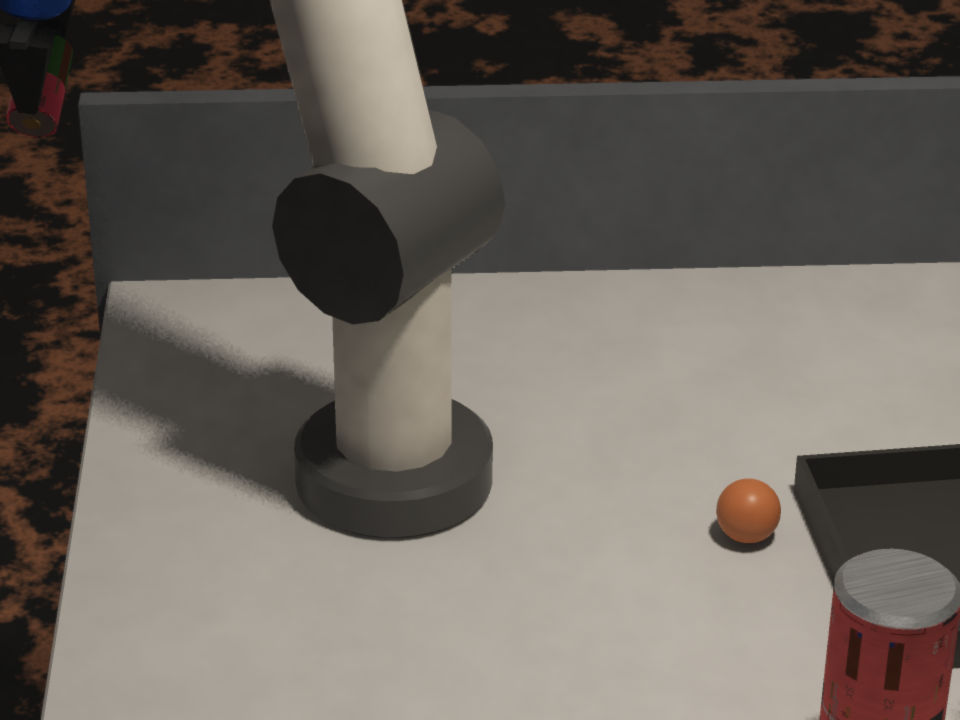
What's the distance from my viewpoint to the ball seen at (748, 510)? 1.43 m or so.
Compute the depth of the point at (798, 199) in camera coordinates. It's 1.72 m away.
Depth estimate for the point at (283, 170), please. I'd say 1.68 m.
